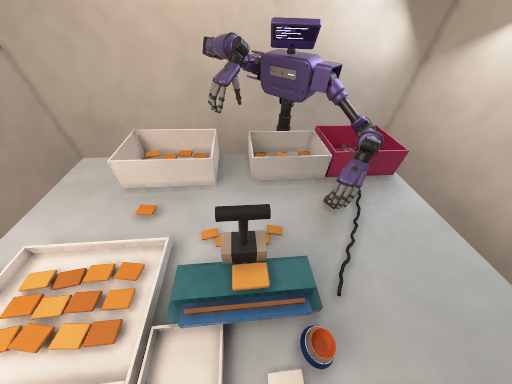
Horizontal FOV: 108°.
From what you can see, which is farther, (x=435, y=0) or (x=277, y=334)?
(x=435, y=0)

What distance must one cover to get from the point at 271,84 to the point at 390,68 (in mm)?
1618

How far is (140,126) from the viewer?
2.401m

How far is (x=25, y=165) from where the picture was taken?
1.924 meters

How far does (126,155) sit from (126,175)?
0.190 m

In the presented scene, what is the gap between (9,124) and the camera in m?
1.803

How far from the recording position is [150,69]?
1995 millimetres

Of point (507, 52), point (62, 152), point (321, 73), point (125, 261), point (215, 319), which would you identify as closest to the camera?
point (215, 319)

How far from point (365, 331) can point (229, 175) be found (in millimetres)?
1137

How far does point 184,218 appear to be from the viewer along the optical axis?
109.6cm

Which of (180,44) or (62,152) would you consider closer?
(180,44)

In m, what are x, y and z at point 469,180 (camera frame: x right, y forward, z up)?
(2.055, 1.790, 0.111)

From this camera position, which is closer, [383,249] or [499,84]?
[383,249]

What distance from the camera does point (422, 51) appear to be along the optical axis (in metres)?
2.115

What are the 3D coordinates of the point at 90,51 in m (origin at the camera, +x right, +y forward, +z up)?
(-1.646, 1.849, 1.397)

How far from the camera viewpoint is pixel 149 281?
2.720 ft

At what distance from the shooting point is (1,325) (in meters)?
0.699

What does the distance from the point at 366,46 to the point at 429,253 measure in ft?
7.232

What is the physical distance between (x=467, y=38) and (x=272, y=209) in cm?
252.9

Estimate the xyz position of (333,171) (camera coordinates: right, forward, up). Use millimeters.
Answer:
(577, 1385, 153)

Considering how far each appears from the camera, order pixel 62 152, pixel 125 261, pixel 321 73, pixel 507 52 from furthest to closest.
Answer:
pixel 62 152, pixel 507 52, pixel 321 73, pixel 125 261

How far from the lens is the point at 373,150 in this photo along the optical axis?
1039 millimetres

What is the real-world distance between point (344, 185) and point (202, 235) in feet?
2.760
